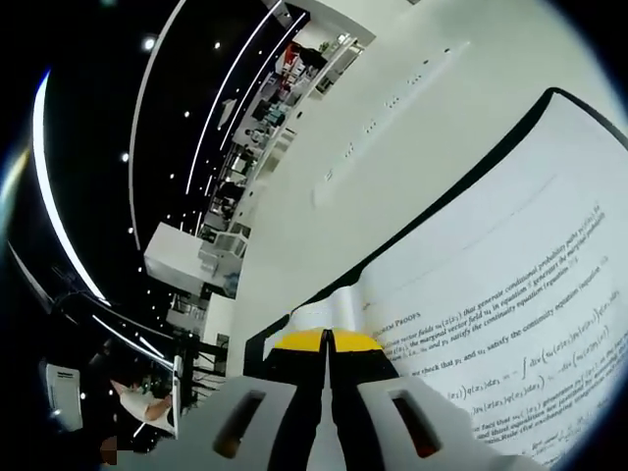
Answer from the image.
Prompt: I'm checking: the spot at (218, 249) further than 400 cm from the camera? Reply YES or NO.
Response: NO

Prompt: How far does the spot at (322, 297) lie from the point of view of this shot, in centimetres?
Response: About 17.4 cm from the camera.

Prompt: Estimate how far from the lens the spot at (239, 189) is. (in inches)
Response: Approximately 165.9 in.

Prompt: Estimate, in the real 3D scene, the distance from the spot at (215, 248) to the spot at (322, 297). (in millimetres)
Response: About 3386 mm, straight-line.

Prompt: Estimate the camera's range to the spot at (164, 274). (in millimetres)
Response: Approximately 3451 mm.

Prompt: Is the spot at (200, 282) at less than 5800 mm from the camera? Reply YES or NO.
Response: YES

